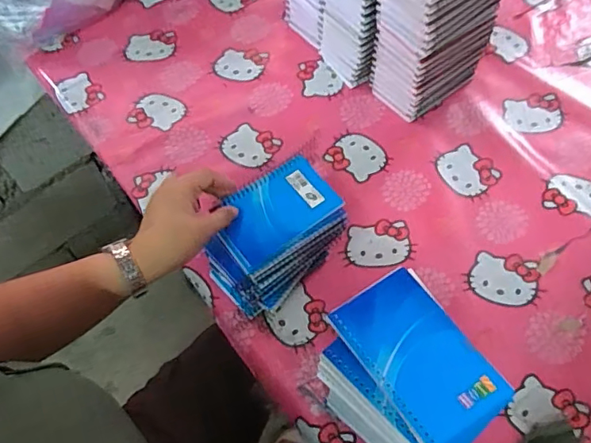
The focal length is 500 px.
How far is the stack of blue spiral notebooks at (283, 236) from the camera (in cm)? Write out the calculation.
Edges: (217, 281), (328, 182)
True size ≈ 17.6 cm
Size in pixels = √((328 − 217)² + (281 − 182)²) = 149 px
Depth = focal length × true size ÷ size in pixels = 500 × 17.6 ÷ 149 = 59.1 cm
